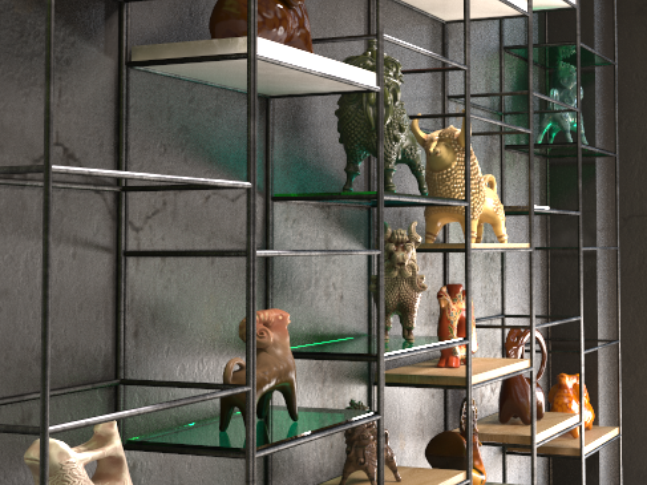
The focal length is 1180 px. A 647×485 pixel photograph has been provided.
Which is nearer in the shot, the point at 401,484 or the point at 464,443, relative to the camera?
the point at 401,484

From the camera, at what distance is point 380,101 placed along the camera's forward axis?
7.96ft

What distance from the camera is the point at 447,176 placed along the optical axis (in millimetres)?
3001

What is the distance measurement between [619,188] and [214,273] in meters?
2.54

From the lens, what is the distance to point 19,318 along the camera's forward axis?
1.91 m

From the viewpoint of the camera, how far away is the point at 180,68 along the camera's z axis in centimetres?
217

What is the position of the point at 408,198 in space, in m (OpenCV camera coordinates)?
(0.18, -0.10, 2.55)

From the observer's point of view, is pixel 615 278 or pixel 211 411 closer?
pixel 211 411

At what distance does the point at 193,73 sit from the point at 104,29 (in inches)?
8.4

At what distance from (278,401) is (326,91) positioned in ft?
2.24

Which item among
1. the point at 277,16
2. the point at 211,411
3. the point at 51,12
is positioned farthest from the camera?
the point at 211,411

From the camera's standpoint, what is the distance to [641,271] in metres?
4.47

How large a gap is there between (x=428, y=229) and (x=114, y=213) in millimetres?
1170

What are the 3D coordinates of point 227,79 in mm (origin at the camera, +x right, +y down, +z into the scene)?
(-184, -318, 2303)

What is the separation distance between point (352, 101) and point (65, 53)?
0.78 metres

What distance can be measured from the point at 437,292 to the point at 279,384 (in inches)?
35.5

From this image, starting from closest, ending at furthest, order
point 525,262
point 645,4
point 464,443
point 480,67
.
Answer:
point 464,443, point 480,67, point 525,262, point 645,4

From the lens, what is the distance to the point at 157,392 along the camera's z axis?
2.22 m

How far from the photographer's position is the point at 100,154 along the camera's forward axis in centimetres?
207

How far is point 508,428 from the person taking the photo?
3.47 m

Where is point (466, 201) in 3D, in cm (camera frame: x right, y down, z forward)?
(35, -10, 286)

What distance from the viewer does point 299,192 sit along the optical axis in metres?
2.68

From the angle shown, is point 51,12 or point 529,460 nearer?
point 51,12
